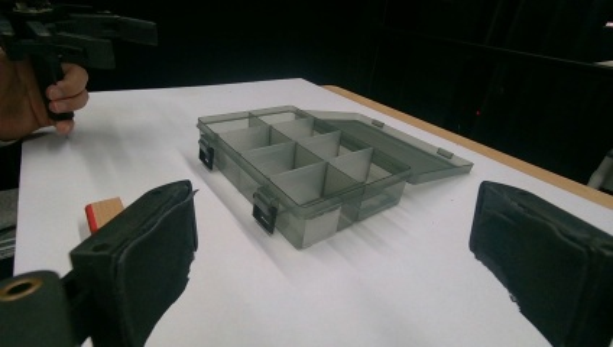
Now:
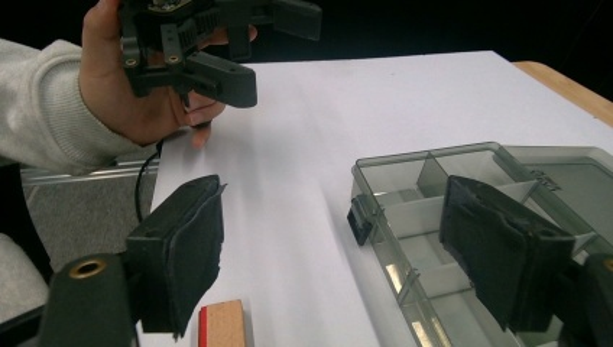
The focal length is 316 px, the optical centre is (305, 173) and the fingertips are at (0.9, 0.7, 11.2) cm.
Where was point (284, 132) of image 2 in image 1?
[143, 126]
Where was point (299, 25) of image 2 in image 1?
[142, 36]
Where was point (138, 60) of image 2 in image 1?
[13, 32]
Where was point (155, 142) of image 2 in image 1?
[15, 139]
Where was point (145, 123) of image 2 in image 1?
[4, 117]
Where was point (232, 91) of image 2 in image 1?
[96, 55]
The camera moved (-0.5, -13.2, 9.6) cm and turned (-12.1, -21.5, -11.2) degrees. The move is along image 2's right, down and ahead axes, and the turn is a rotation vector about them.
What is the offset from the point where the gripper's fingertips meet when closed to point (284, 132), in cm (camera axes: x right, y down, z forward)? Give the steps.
Same point in image 1: (143, 126)
Lens distortion: small
With the camera's turn undone = (143, 126) rotated by (12.1, 21.5, 11.2) degrees = (286, 44)
Disparity in y = 44 - 132 = -88 px
Pixels from centre = 44 - 173 = -129 px
Depth = (focal length × move down - pixels from centre × move ahead) / disparity = (316 × (-13.2) - (-129) × 9.6) / (-88) = (-4171.2 - (-1238.4)) / (-88) = -2932.8 / (-88) = 33.3 cm
Right of the camera = (x - centre x) × depth / focal length = (284 - 305) × 33.3 / 316 = -2.2 cm
Down from the camera = (y - centre y) × depth / focal length = (132 - 173) × 33.3 / 316 = -4.3 cm
From the fingertips = (right, down, depth) - fingertips = (-2.2, -4.3, 33.3) - (0.9, 0.7, 11.2) = (-3.1, -5.0, 22.1) cm
Between the fingers? no
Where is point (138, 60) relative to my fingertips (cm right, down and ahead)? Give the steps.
Same point in image 1: (13, 32)
Lens distortion: small
With the camera's turn undone = (13, 32) rotated by (12.1, 21.5, 11.2) degrees = (193, -55)
Disparity in y = -55 - 60 = -115 px
Pixels from centre = -55 - 173 = -228 px
Depth = (focal length × move down - pixels from centre × move ahead) / disparity = (316 × (-13.2) - (-228) × 9.6) / (-115) = (-4171.2 - (-2188.8)) / (-115) = -1982.4 / (-115) = 17.2 cm
Right of the camera = (x - centre x) × depth / focal length = (138 - 305) × 17.2 / 316 = -9.1 cm
Down from the camera = (y - centre y) × depth / focal length = (60 - 173) × 17.2 / 316 = -6.2 cm
From the fingertips = (right, down, depth) - fingertips = (-9.1, -6.2, 17.2) - (0.9, 0.7, 11.2) = (-10.0, -6.9, 6.0) cm
Between the fingers? no
